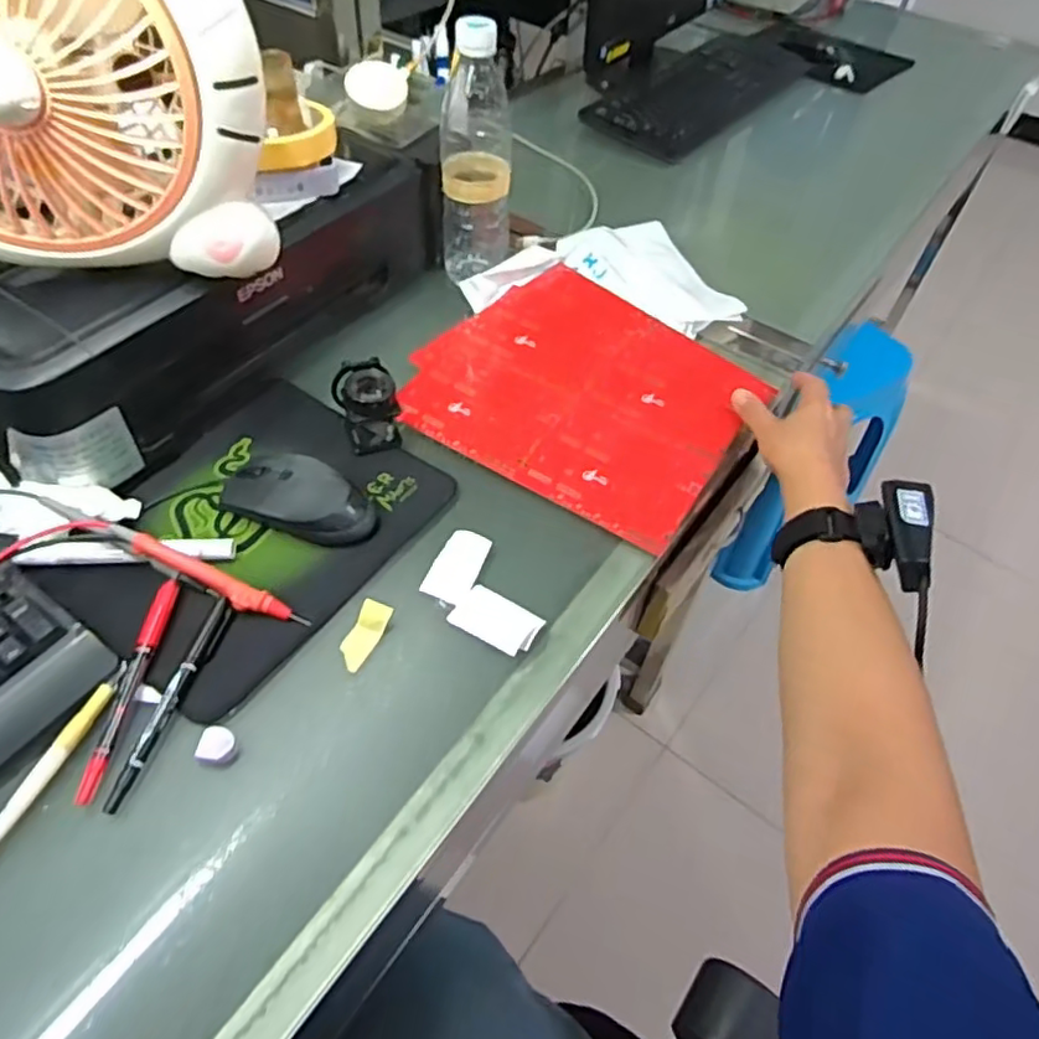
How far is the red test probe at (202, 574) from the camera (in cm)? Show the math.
Opposite edges: (99, 523), (308, 627)
Real size across the line of sight: about 15.6 cm
Size in pixels = sqrt((308 - 99)^2 + (627 - 523)^2) = 233 px
Focal length: about 720 px
Distance = focal length * real size / size in pixels = 720 * 15.6 / 233 = 48.2 cm
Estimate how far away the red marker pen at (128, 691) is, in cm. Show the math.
Opposite edges: (173, 578), (81, 806)
Real size across the line of sight: about 15.1 cm
Size in pixels = sqrt((173 - 81)^2 + (806 - 578)^2) = 246 px
Distance = focal length * real size / size in pixels = 720 * 15.1 / 246 = 44.2 cm
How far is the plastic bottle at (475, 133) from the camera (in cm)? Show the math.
Opposite edges: (475, 15), (474, 275)
Real size across the line of sight: about 24.2 cm
Size in pixels = sqrt((475 - 474)^2 + (275 - 15)^2) = 260 px
Distance = focal length * real size / size in pixels = 720 * 24.2 / 260 = 67.0 cm
